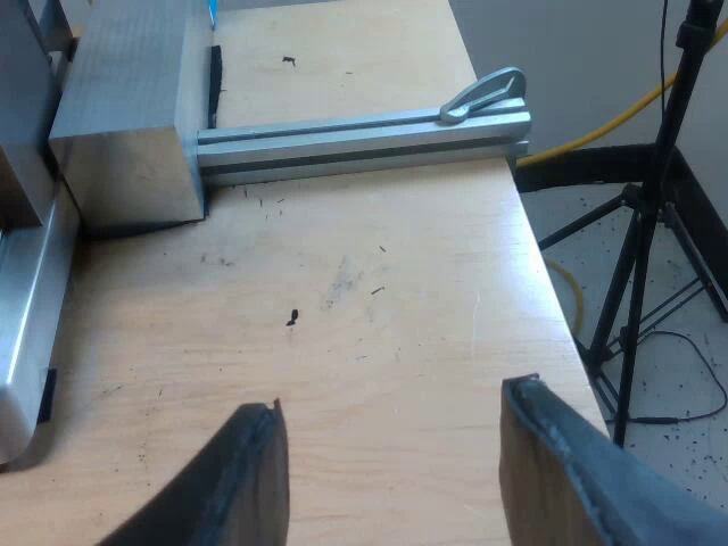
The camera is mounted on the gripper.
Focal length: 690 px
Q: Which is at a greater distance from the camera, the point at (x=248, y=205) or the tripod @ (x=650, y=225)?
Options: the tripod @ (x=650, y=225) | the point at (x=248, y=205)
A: the tripod @ (x=650, y=225)
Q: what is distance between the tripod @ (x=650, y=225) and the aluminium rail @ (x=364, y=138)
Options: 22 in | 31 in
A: 22 in
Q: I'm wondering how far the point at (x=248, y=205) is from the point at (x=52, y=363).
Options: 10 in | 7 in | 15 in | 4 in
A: 7 in
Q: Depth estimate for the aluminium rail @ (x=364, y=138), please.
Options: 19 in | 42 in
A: 19 in
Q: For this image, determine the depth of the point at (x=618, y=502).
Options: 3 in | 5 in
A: 3 in
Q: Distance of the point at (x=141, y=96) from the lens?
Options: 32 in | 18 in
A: 18 in
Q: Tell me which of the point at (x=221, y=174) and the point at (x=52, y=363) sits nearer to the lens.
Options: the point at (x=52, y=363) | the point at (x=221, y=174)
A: the point at (x=52, y=363)
